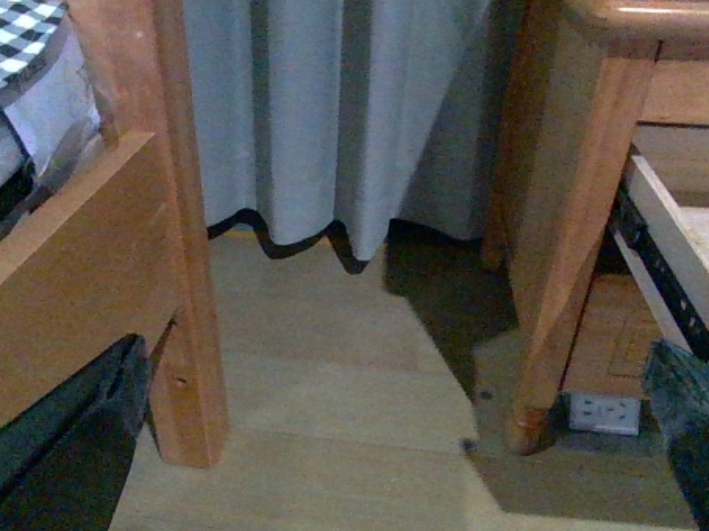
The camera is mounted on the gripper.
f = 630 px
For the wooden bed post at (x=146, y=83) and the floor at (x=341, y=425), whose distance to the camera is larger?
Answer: floor
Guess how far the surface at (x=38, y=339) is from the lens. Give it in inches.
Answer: 12
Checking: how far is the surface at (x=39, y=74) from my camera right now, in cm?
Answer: 34
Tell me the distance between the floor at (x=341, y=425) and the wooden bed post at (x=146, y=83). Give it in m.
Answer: 0.46
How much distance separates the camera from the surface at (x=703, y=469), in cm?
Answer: 9
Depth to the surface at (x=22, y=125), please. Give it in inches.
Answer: 13
